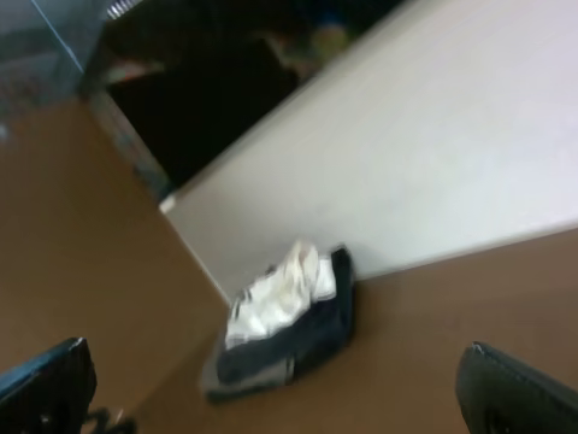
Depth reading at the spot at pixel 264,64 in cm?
72.1 cm

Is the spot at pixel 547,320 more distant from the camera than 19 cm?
yep

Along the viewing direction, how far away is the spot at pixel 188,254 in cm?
111.5 cm

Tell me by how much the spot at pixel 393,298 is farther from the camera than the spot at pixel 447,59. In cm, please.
11.3 cm

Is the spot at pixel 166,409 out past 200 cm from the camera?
nope

